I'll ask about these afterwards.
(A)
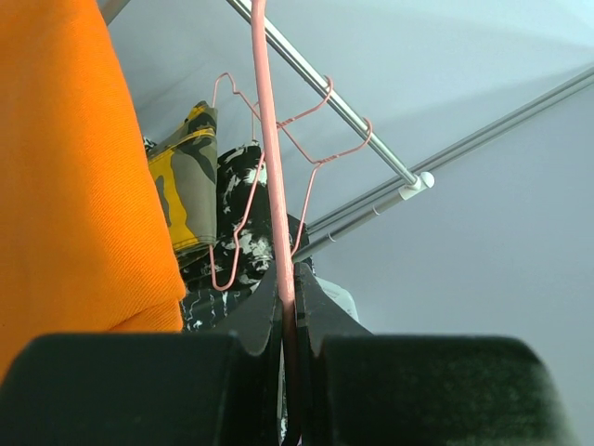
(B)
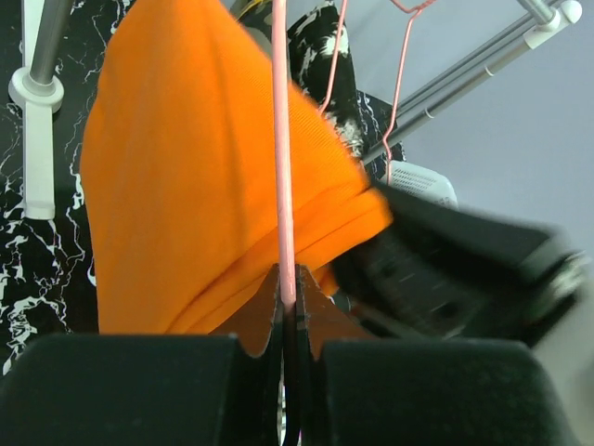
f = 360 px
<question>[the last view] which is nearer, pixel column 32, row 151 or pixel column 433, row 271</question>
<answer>pixel column 433, row 271</answer>
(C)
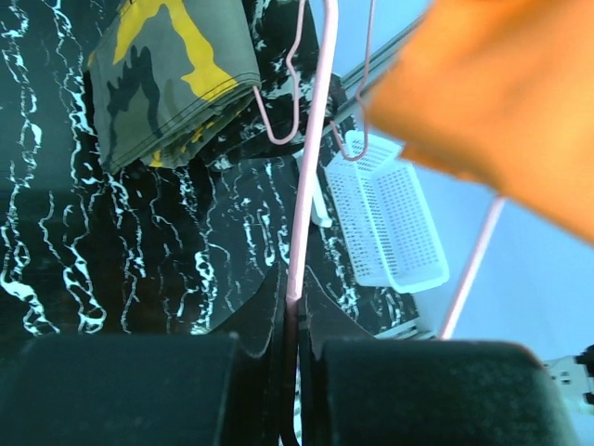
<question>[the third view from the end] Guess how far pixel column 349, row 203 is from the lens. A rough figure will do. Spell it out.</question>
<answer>forty-seven inches</answer>
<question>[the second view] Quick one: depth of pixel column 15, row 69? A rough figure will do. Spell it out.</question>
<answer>nineteen inches</answer>
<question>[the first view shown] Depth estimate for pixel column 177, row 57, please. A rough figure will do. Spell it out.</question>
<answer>twenty-seven inches</answer>
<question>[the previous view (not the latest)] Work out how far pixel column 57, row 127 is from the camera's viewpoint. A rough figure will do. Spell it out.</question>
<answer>twenty inches</answer>
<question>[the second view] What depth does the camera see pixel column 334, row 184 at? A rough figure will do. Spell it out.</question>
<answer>six inches</answer>
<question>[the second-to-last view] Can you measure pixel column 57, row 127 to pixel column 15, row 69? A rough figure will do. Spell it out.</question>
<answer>four inches</answer>
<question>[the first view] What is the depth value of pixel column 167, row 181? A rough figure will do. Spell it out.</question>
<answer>twenty-two inches</answer>
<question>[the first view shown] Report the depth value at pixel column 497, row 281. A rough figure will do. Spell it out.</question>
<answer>thirty-four inches</answer>
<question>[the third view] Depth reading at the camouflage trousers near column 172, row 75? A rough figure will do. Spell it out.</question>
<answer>fifteen inches</answer>
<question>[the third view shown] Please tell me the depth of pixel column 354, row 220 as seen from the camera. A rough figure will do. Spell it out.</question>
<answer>thirty inches</answer>
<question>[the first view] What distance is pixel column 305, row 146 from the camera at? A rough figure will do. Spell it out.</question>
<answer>thirty-seven inches</answer>
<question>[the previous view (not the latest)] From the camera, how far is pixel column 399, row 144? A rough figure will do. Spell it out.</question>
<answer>forty-two inches</answer>
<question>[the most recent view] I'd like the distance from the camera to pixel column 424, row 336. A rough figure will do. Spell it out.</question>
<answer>thirty-five inches</answer>
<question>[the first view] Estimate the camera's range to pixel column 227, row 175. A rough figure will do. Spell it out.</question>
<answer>twenty-five inches</answer>
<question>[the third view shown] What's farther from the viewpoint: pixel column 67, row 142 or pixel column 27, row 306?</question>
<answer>pixel column 67, row 142</answer>
